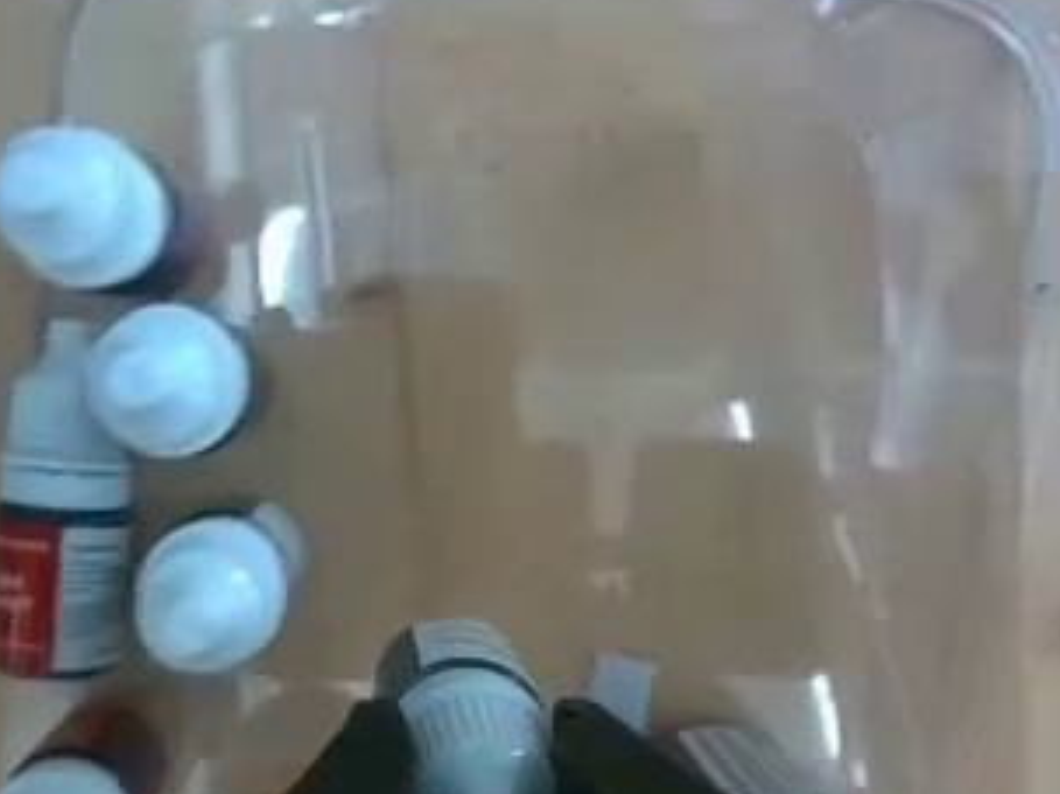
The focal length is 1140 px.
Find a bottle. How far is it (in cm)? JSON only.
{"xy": [68, 484], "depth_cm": 14.7}
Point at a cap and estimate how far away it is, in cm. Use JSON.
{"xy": [169, 369], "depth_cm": 12.8}
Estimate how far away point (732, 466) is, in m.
0.17
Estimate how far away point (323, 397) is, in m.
0.17
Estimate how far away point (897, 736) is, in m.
0.17
